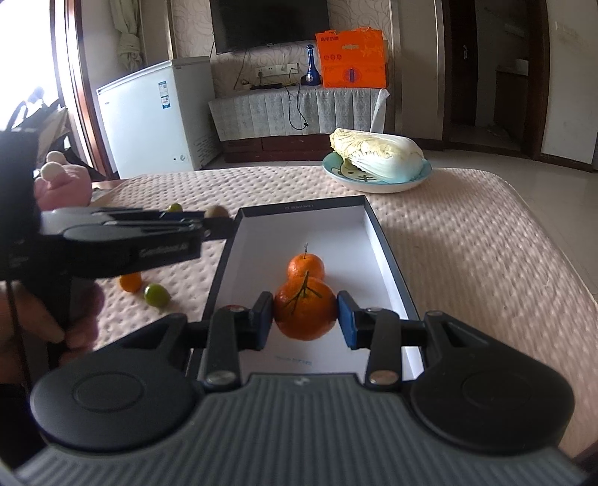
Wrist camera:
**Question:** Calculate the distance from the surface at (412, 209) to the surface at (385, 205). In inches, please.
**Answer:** Roughly 1.6 inches.

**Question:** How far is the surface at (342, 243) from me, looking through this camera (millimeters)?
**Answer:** It's about 349 millimeters away.

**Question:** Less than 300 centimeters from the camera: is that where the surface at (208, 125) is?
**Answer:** yes

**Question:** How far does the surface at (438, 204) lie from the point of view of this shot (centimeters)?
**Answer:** 41.0 centimeters.

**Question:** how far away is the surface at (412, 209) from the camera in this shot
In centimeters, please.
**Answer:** The surface at (412, 209) sits about 40.5 centimeters away.

